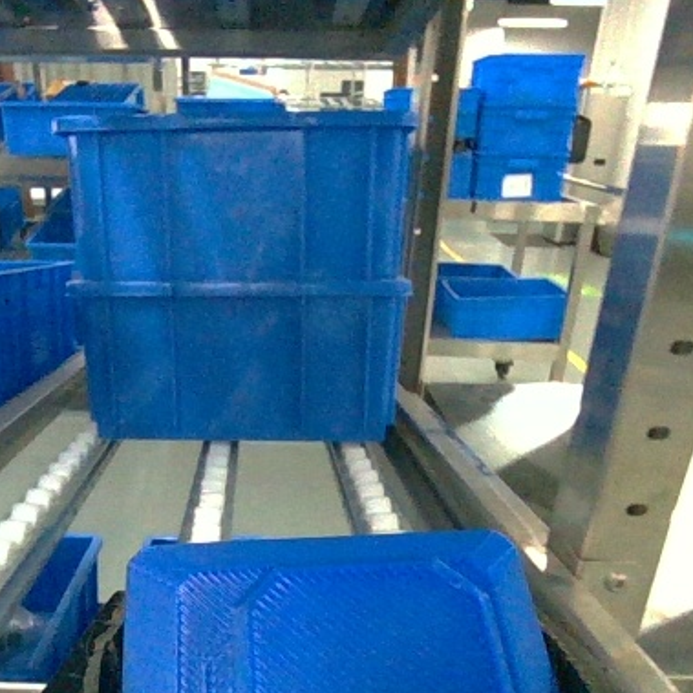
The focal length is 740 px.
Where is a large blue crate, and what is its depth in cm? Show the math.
Location: (189, 362)
Opposite edges: (89, 361), (396, 360)
Apparent span = √((396 - 89)² + (361 - 360)²) = 307 px
Actual span ≈ 32.2 cm
Depth = focal length × actual span / apparent span = 740 × 32.2 / 307 = 77.6 cm
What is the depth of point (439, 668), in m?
0.070
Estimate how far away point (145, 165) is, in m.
0.724
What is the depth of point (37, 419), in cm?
86.6
